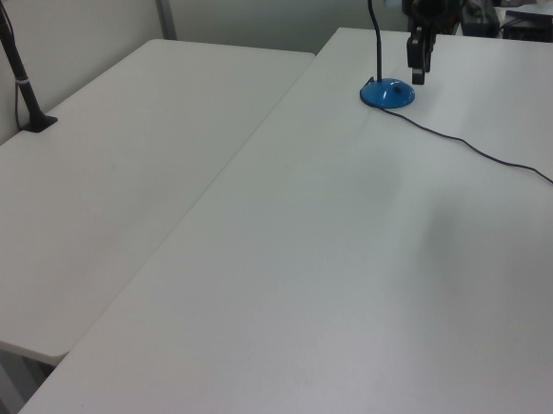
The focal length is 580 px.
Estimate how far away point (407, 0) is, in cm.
94.6
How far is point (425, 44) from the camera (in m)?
0.992
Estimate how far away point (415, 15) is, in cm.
95.1
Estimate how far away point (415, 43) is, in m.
0.950
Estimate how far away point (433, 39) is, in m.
1.021
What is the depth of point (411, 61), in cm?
98.9
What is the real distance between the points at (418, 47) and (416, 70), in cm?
7.1
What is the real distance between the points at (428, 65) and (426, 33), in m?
0.095
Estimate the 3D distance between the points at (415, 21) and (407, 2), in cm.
3.3
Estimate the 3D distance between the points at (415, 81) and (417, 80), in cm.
0.4
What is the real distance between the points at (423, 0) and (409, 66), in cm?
11.2
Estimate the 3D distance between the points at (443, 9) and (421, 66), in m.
0.096
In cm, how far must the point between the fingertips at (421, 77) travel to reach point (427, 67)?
2.5
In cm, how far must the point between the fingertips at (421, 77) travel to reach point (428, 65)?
2.8
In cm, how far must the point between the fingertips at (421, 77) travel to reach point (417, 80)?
3.5
